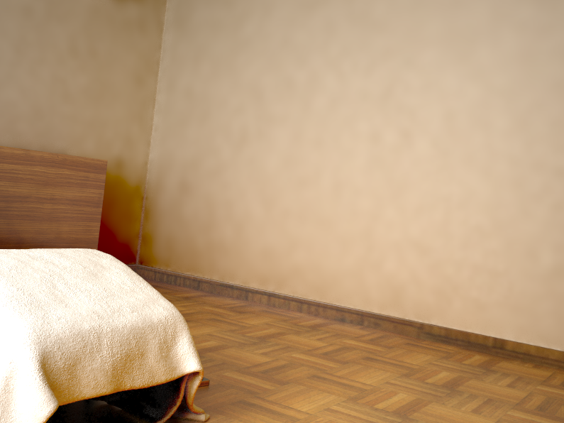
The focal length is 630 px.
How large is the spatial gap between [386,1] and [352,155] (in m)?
1.04

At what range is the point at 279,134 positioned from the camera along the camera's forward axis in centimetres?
449

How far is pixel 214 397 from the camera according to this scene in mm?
2392

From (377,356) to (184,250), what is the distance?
215cm

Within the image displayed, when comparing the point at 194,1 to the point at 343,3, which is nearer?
the point at 343,3

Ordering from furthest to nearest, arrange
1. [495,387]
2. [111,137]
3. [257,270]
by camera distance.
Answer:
[111,137]
[257,270]
[495,387]

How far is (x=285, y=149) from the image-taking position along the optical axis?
4455mm

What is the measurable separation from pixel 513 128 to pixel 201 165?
7.79 feet

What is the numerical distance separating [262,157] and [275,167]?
142 mm

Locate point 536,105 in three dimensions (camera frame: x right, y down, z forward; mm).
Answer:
(1446, -601, 3493)

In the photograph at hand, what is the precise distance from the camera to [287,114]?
445 cm

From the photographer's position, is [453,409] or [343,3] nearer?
[453,409]

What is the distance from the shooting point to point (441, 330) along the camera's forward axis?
148 inches

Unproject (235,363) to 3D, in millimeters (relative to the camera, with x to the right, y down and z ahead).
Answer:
(-210, 682, 2884)

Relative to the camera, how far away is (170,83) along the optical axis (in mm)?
5124

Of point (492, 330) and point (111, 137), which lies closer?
point (492, 330)

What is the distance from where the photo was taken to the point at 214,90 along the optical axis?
485 centimetres

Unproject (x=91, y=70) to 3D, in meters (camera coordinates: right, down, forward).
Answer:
(-1.42, -1.05, 4.66)

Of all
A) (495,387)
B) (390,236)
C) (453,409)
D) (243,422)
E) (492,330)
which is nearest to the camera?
(243,422)

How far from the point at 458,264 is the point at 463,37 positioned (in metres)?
1.38

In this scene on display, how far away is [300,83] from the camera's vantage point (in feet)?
14.5

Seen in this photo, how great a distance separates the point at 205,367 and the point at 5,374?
1.29 metres

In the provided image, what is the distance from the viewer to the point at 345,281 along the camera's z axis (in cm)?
415
